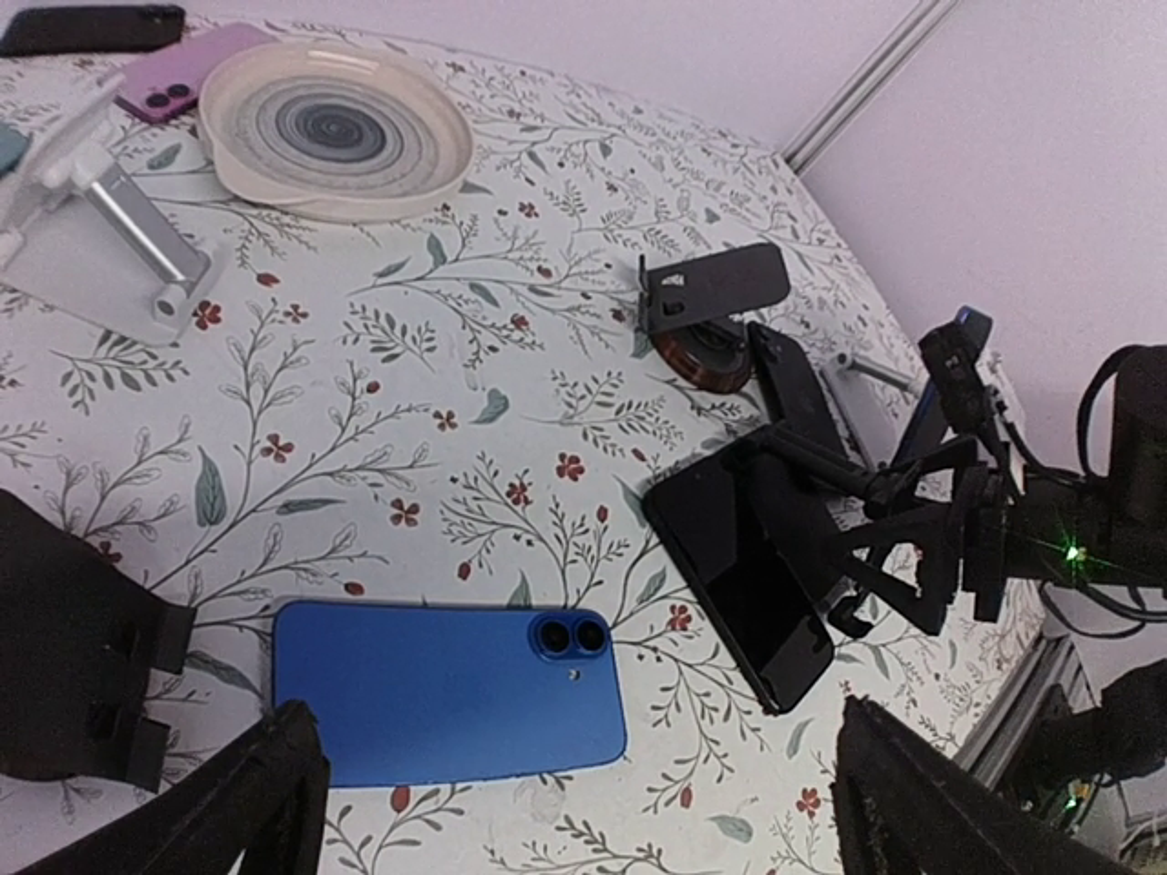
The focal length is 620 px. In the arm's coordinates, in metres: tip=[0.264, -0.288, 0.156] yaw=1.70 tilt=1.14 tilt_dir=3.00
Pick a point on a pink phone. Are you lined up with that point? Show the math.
Pink phone: at (165, 81)
Where the gripper would land if it went straight down: (382, 771)
Offset right in the image ~ -0.233 m
Offset up in the image ~ 0.346 m
Image right, in the arm's axes = (cos(yaw), sin(yaw)) = (cos(1.70), sin(1.70)) = (-0.129, 0.992)
Image up, in the arm's axes = (-sin(yaw), cos(yaw)) = (-0.992, -0.129)
Move = offset right * image right + offset up * image up = -0.233 * (-0.129, 0.992) + 0.346 * (-0.992, -0.129) = (-0.313, -0.276) m
Goal = tip + move = (0.264, -0.288) + (-0.313, -0.276) = (-0.049, -0.564) m
Length of the move = sqrt((-0.313)**2 + (-0.276)**2) = 0.417 m
Lined up (within 0.02 m)? 0.417 >= 0.02, so no
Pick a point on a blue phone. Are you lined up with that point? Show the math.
Blue phone: at (423, 693)
Where the gripper would land if it went straight down: (382, 771)
Offset right in the image ~ 0.013 m
Offset up in the image ~ 0.033 m
Image right, in the arm's axes = (cos(yaw), sin(yaw)) = (cos(1.70), sin(1.70)) = (-0.129, 0.992)
Image up, in the arm's axes = (-sin(yaw), cos(yaw)) = (-0.992, -0.129)
Move = offset right * image right + offset up * image up = 0.013 * (-0.129, 0.992) + 0.033 * (-0.992, -0.129) = (-0.034, 0.009) m
Goal = tip + move = (0.264, -0.288) + (-0.034, 0.009) = (0.230, -0.279) m
Length of the move = sqrt((-0.034)**2 + 0.009**2) = 0.035 m
Lined up (within 0.02 m)? 0.035 >= 0.02, so no
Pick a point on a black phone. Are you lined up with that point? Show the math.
Black phone: at (752, 593)
Where the gripper would land if it went straight down: (382, 771)
Offset right in the image ~ 0.189 m
Offset up in the image ~ 0.105 m
Image right, in the arm's axes = (cos(yaw), sin(yaw)) = (cos(1.70), sin(1.70)) = (-0.129, 0.992)
Image up, in the arm's axes = (-sin(yaw), cos(yaw)) = (-0.992, -0.129)
Move = offset right * image right + offset up * image up = 0.189 * (-0.129, 0.992) + 0.105 * (-0.992, -0.129) = (-0.129, 0.174) m
Goal = tip + move = (0.264, -0.288) + (-0.129, 0.174) = (0.135, -0.114) m
Length of the move = sqrt((-0.129)**2 + 0.174**2) = 0.217 m
Lined up (within 0.02 m)? 0.217 >= 0.02, so no
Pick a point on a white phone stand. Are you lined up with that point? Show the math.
White phone stand: at (92, 247)
Where the gripper would land if it went straight down: (382, 771)
Offset right in the image ~ -0.193 m
Offset up in the image ~ 0.196 m
Image right, in the arm's axes = (cos(yaw), sin(yaw)) = (cos(1.70), sin(1.70)) = (-0.129, 0.992)
Image up, in the arm's axes = (-sin(yaw), cos(yaw)) = (-0.992, -0.129)
Move = offset right * image right + offset up * image up = -0.193 * (-0.129, 0.992) + 0.196 * (-0.992, -0.129) = (-0.170, -0.217) m
Goal = tip + move = (0.264, -0.288) + (-0.170, -0.217) = (0.094, -0.505) m
Length of the move = sqrt((-0.170)**2 + (-0.217)**2) = 0.276 m
Lined up (within 0.02 m)? 0.276 >= 0.02, so no
